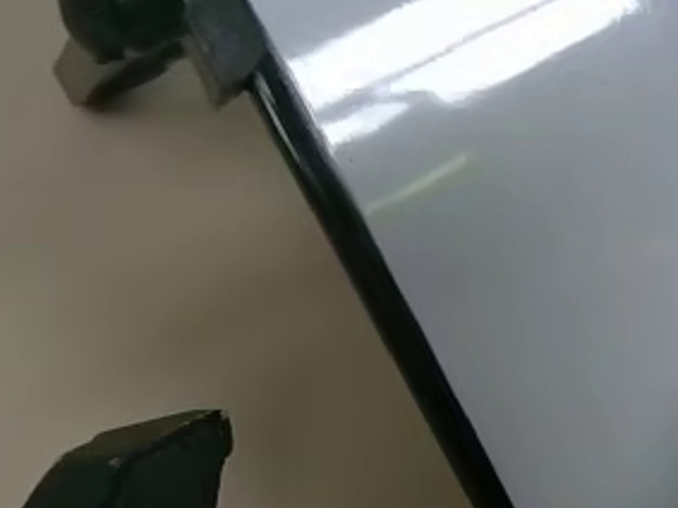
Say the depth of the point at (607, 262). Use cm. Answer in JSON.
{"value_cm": 13.6}
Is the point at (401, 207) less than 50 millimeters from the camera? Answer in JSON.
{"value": false}
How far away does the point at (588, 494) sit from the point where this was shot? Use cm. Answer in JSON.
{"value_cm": 12.7}
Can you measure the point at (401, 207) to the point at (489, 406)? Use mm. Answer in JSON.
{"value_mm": 30}
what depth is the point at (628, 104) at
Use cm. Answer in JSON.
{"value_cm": 14.4}
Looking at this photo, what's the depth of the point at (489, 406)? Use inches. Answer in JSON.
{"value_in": 5.0}
